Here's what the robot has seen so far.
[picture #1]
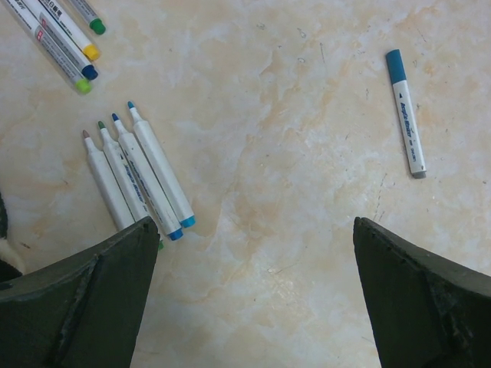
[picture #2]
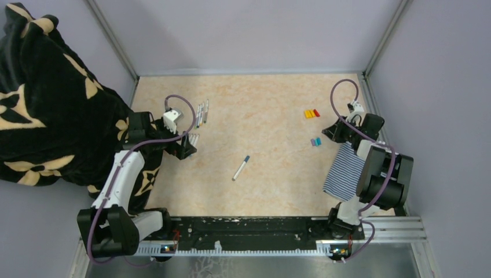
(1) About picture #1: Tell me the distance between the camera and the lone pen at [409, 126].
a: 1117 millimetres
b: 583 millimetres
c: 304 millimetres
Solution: c
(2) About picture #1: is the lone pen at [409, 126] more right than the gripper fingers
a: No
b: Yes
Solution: b
